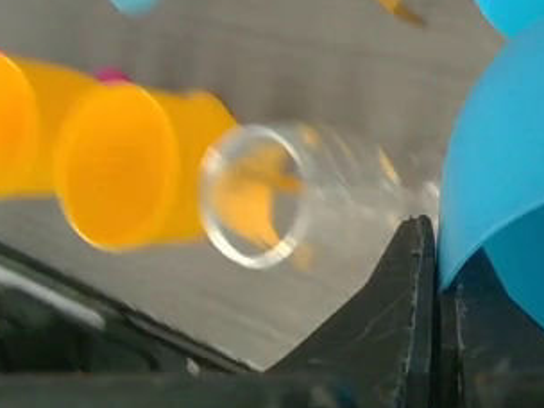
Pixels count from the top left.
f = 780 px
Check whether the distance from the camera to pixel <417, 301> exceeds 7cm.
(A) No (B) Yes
B

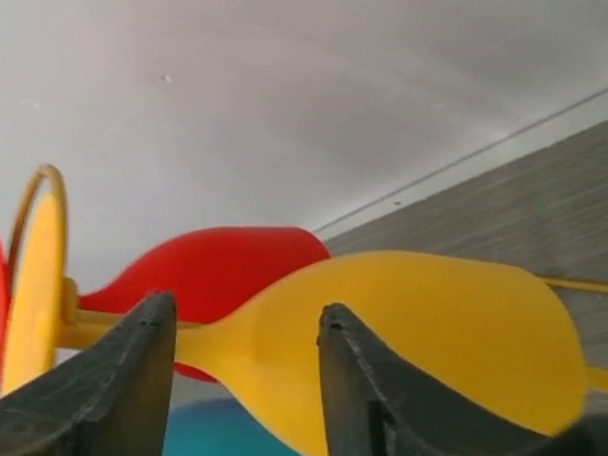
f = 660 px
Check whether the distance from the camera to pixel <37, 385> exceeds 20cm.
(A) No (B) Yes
A

